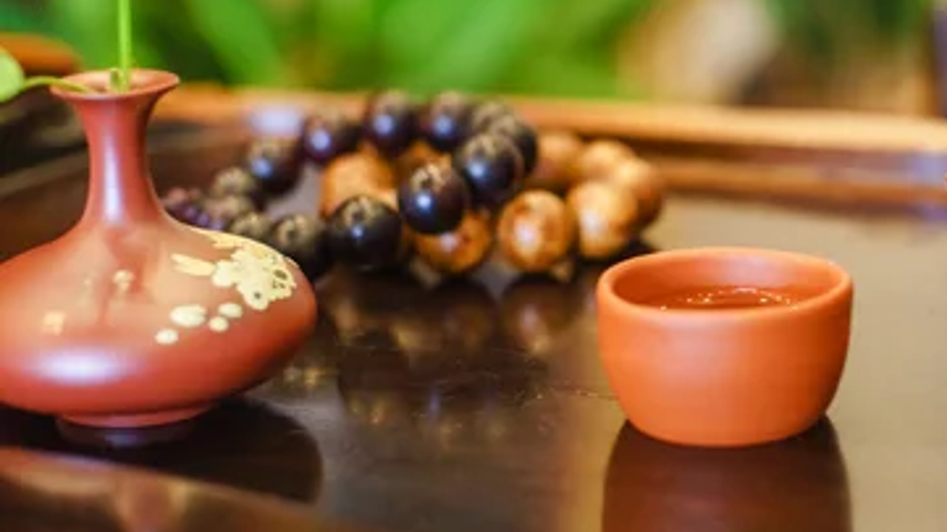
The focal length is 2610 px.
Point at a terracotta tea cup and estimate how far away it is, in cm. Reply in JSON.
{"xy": [725, 342], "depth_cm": 64.2}
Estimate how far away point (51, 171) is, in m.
0.916
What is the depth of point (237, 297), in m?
0.664
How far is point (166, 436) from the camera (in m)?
0.661
